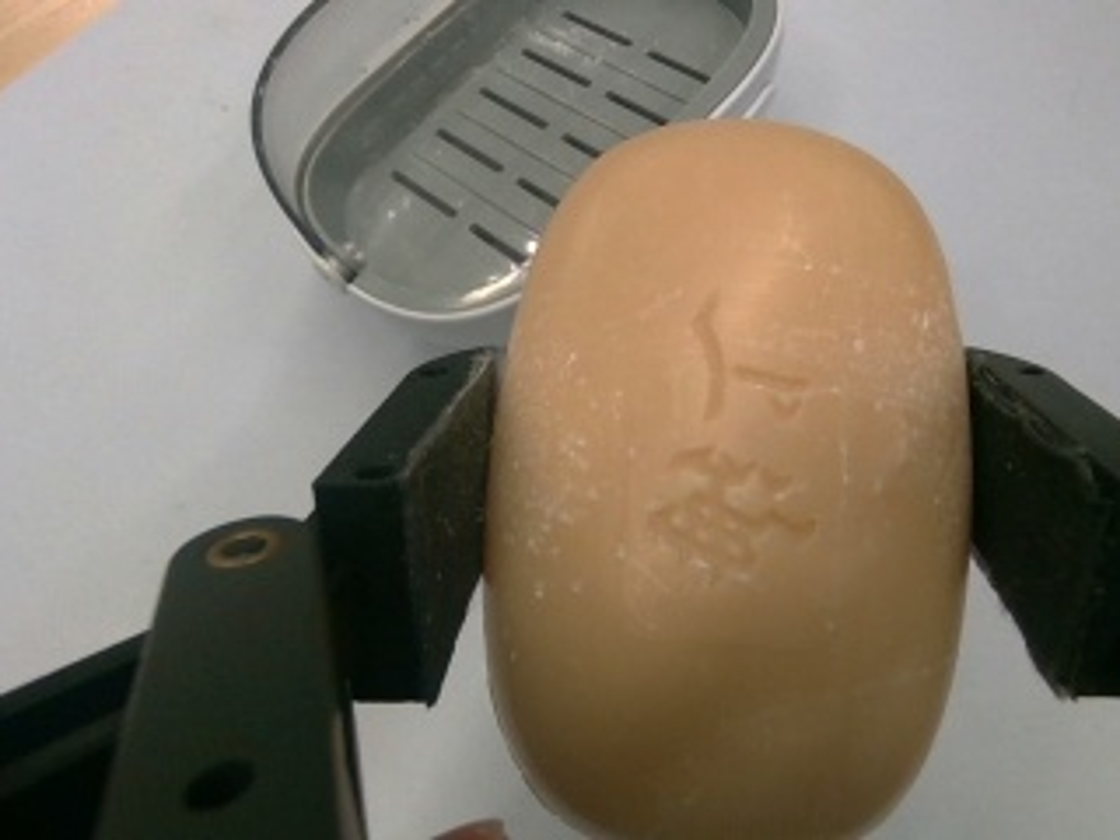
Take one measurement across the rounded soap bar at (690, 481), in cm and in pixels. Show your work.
Real size ≈ 5.5 cm
Edges: (491, 481), (967, 481)
Size in pixels = 967 - 491 = 476 px
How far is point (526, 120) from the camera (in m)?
0.192
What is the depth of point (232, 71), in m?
0.233
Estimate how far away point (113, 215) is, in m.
0.219
